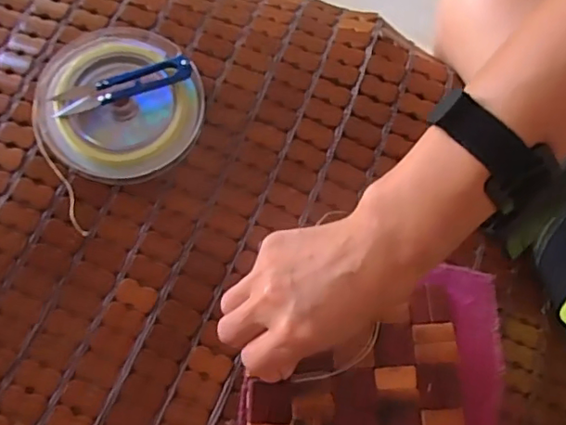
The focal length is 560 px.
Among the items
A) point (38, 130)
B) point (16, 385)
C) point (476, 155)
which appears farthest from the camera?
point (38, 130)

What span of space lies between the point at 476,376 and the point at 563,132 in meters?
0.176

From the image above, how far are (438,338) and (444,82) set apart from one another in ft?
0.647

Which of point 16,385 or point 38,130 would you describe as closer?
point 16,385

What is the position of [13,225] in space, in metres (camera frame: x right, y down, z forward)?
(-0.186, 0.009, 0.381)

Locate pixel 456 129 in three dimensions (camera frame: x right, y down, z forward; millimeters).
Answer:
(89, -42, 294)

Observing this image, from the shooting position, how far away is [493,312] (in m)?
0.406

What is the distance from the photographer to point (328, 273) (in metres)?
0.308

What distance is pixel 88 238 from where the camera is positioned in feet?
1.266

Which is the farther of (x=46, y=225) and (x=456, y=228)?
(x=46, y=225)

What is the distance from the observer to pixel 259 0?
0.475 m

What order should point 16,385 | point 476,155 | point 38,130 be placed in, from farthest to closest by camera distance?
point 38,130 > point 16,385 > point 476,155

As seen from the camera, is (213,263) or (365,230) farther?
(213,263)

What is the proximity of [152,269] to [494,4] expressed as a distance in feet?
0.973

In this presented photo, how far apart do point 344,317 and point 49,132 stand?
0.805 ft

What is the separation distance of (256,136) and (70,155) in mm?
134

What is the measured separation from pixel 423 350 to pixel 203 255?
16.3 cm

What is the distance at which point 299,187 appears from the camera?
41.5cm

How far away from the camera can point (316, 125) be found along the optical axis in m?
0.427

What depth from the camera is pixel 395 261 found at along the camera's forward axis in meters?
0.307

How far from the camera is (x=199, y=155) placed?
40.9 centimetres

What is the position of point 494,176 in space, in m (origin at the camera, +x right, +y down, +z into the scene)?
(0.107, -0.018, 0.292)

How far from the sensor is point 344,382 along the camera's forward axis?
0.373 metres
